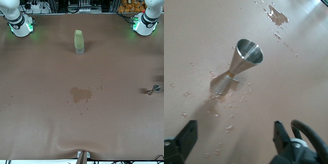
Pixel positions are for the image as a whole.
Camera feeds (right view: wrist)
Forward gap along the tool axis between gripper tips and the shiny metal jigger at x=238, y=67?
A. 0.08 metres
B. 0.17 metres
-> A
